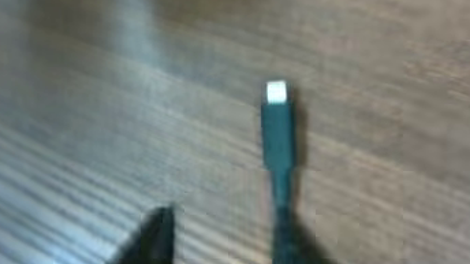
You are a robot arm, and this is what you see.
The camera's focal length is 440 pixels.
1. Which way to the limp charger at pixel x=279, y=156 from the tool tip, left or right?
The answer is right.
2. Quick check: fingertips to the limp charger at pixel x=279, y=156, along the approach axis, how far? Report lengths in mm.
55 millimeters.
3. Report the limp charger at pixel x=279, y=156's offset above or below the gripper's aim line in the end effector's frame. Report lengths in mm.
It's 21 millimeters down.
